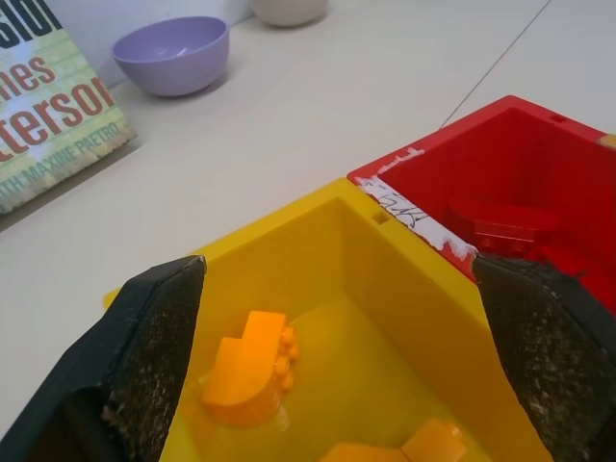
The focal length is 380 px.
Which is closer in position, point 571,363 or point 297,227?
point 571,363

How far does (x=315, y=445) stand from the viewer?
0.550 feet

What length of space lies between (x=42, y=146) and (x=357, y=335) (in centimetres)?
30.6

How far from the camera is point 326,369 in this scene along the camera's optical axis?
19.0 cm

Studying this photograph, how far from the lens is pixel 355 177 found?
0.592 feet

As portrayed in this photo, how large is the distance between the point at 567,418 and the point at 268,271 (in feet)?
0.435

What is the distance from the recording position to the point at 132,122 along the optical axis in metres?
0.410

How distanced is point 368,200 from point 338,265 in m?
0.047

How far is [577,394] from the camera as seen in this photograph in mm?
63

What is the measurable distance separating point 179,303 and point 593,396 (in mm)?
78

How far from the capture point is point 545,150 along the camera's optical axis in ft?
0.665

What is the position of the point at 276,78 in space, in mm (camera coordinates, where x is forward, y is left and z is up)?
(448, 37, 183)

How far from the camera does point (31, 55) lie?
30.8 centimetres

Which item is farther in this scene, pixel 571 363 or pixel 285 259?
pixel 285 259

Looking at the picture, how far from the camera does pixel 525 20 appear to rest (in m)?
0.481

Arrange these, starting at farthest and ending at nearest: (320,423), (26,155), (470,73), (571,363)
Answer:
(470,73), (26,155), (320,423), (571,363)

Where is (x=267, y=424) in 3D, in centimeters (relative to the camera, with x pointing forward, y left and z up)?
(17.5, 1.9, -9.0)

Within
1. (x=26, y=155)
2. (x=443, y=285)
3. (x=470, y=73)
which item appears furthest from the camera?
(x=470, y=73)

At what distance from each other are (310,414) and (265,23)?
58.9 centimetres

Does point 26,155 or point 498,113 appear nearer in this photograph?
point 498,113

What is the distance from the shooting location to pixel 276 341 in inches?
6.91

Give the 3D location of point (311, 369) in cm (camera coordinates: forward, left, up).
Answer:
(19.1, -0.2, -6.9)

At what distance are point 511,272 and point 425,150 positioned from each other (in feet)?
0.388
